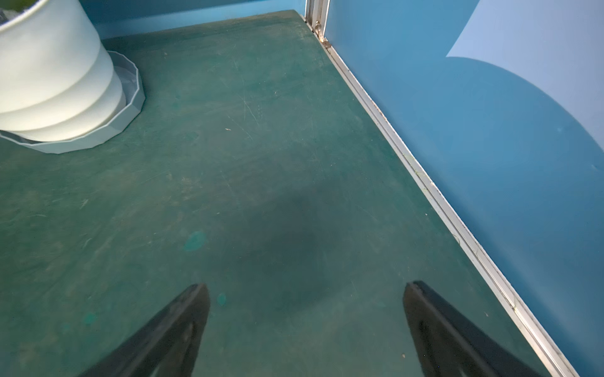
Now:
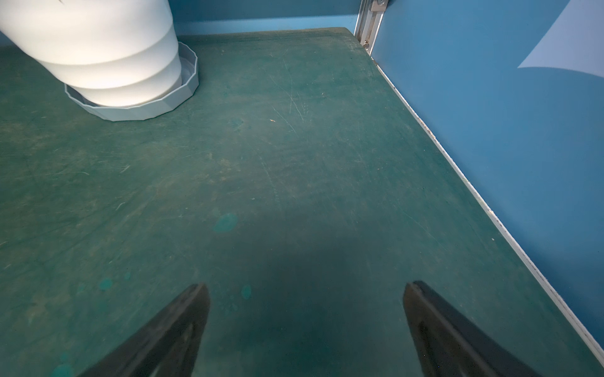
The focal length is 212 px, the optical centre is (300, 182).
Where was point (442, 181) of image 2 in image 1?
[386, 168]
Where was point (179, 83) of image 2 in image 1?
[123, 103]
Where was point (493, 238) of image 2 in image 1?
[426, 214]
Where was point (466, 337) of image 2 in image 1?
on the gripper
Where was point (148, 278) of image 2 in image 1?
[129, 305]
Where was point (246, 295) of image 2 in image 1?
[221, 302]
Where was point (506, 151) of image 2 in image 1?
[439, 132]
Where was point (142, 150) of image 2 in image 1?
[98, 181]
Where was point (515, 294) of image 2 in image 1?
[440, 257]
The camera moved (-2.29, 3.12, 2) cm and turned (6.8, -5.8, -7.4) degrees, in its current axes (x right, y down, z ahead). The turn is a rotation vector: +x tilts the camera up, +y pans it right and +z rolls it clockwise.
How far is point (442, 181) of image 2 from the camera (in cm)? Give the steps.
Match in image 1: (386, 168)
Lens distortion: small
Corrected for the turn = (386, 168) rotated by (-6.8, 5.8, 7.4) degrees = (412, 206)
Disparity in x = 412 − 442 = -30 px
Pixels from centre = 412 − 300 = 112 px
Depth = (focal length × move right − pixels from centre × move ahead) / disparity = (212 × (-2.29) − 112 × 2) / (-30) = (-485.48 − 224) / (-30) = -709.48 / (-30) = 23.6 cm
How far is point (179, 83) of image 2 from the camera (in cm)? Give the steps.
Match in image 1: (123, 103)
Lens distortion: small, but non-square pixels can throw off triangulation
Depth by eye ≈ 25.0 cm
